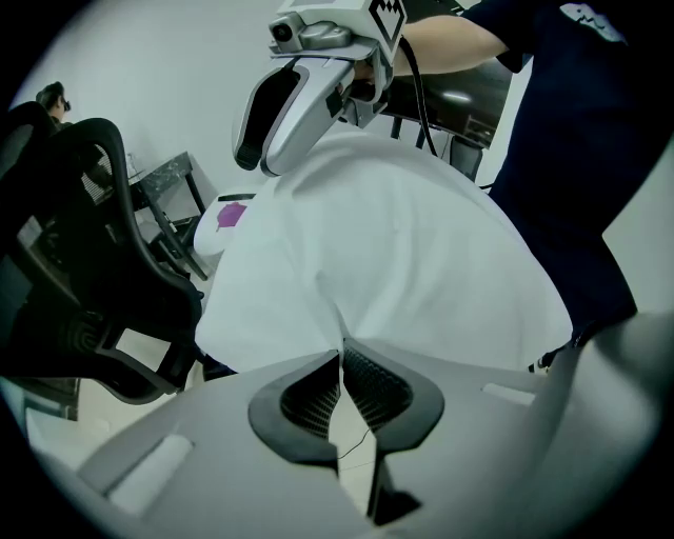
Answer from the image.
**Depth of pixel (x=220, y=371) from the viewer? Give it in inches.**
around 20.3 inches

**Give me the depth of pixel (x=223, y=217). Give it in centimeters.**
around 76.3 centimeters

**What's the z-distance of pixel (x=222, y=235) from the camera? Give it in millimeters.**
around 719 millimeters

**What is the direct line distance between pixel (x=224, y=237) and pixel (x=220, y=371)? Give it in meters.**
around 0.641 meters

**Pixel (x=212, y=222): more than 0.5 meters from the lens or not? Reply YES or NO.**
YES

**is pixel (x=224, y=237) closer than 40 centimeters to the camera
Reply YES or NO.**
NO

